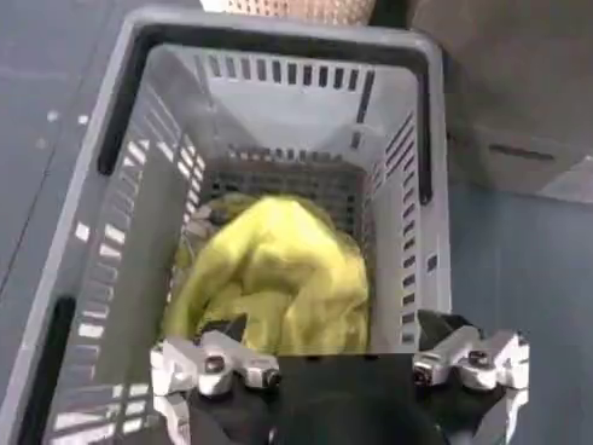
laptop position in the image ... No laptop in view
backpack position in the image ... No backpack visible
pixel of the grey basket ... (283, 36)
